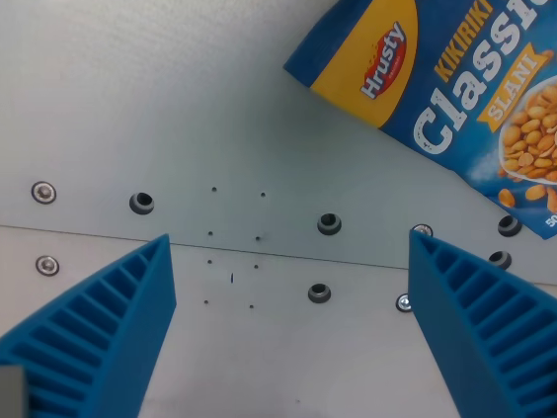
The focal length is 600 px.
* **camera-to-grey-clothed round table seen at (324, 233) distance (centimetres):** Not found.
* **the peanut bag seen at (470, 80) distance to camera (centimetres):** 39.2
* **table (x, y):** (163, 111)
